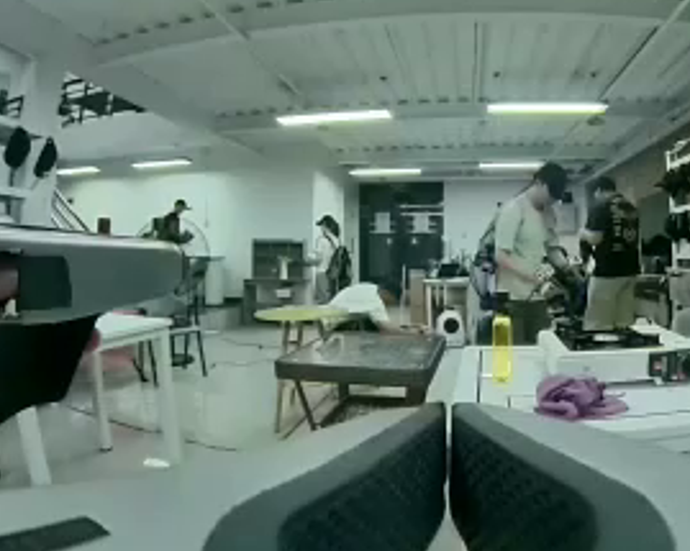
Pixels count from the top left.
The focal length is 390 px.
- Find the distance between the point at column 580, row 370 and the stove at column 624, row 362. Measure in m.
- It's about 0.10m.
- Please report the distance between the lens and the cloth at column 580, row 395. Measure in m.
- Somewhere near 0.63m.
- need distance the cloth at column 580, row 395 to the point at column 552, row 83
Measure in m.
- approx 4.14m
